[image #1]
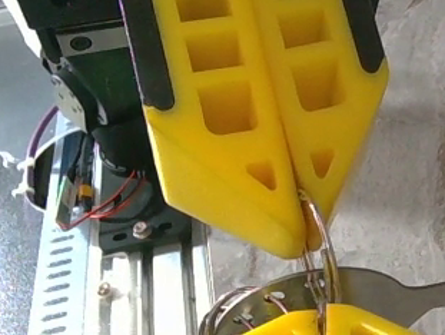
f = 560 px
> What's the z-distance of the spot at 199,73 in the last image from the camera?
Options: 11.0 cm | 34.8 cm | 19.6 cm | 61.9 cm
11.0 cm
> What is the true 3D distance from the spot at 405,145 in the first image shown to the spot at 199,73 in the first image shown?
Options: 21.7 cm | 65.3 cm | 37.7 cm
37.7 cm
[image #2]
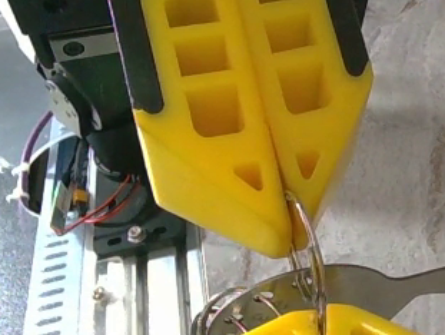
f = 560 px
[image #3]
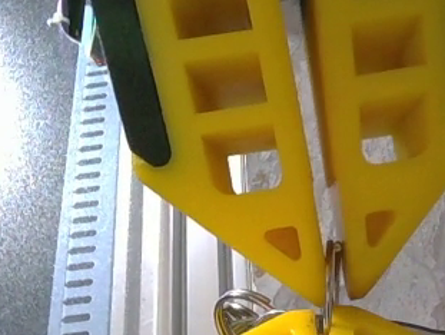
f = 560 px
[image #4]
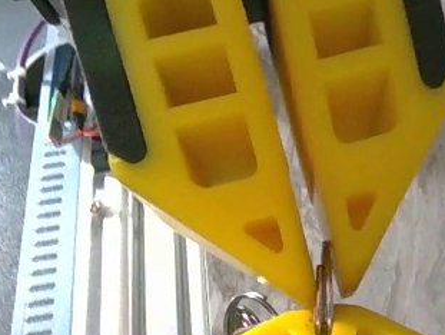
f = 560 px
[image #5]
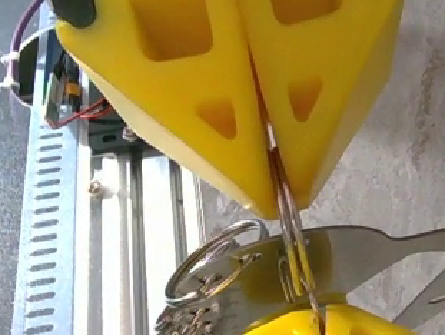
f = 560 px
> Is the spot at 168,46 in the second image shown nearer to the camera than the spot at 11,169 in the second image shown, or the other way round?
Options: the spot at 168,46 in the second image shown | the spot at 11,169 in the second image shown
the spot at 168,46 in the second image shown
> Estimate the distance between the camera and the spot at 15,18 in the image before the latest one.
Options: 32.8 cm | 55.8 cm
55.8 cm
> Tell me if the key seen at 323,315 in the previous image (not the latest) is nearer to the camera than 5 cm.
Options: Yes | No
No
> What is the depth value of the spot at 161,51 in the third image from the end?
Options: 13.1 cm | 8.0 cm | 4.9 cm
8.0 cm
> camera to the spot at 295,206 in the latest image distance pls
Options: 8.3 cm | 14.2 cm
8.3 cm
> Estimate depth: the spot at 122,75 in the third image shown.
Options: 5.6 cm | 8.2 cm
8.2 cm
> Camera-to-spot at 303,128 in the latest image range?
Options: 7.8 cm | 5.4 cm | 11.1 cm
7.8 cm
